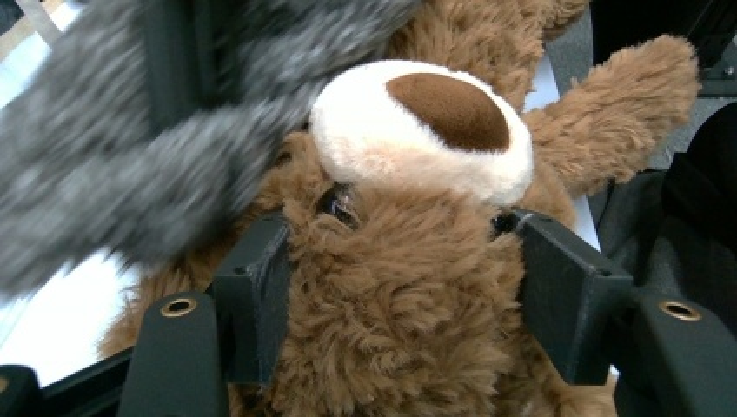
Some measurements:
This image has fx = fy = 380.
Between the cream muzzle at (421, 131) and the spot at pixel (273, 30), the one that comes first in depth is the cream muzzle at (421, 131).
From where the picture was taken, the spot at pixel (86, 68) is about 8.5 cm away.
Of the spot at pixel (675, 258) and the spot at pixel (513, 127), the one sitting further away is the spot at pixel (675, 258).
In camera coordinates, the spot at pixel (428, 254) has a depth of 7.8 cm.
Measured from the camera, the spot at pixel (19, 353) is 19.5 cm away.
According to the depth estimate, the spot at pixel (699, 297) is 22.4 cm from the camera.
